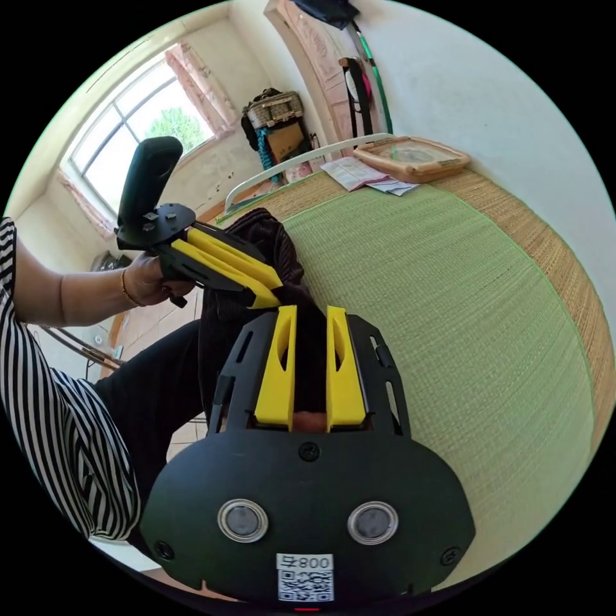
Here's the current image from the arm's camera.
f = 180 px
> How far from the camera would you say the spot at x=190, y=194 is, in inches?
92.9 in
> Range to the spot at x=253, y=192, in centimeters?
263.4 cm
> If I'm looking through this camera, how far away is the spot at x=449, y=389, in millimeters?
222 mm
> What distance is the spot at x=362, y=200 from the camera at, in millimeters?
509 mm
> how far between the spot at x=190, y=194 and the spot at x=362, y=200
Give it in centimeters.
341.9 cm
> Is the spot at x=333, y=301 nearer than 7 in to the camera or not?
No
